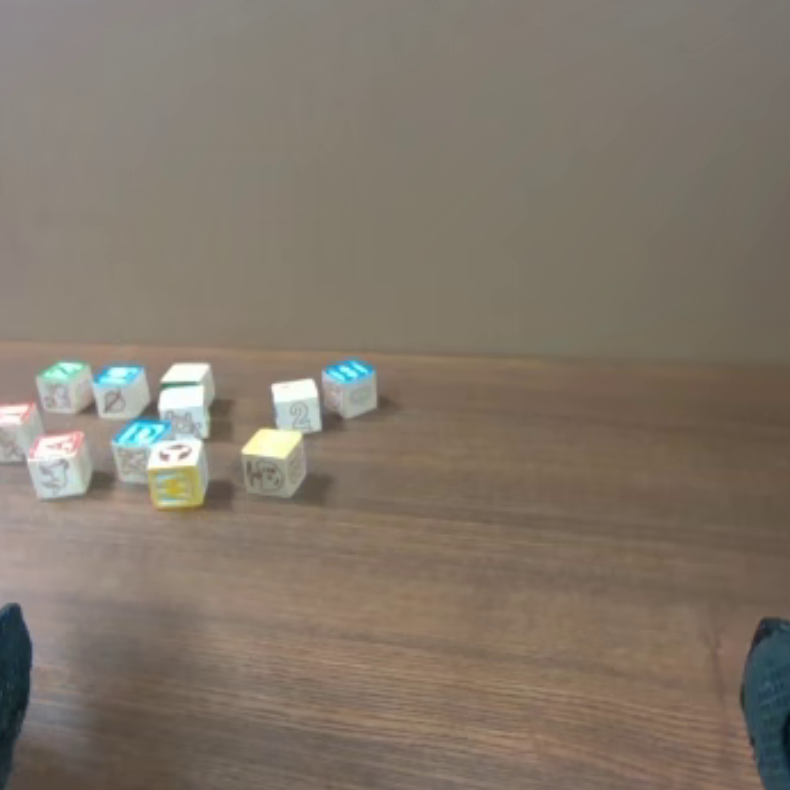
remaining stroke from fingertips to the white wooden cube located at (58, 453) (millimeters):
327
sideways alignment to the white wooden cube located at (58, 453) (millimeters; use signs: + is right):
-208
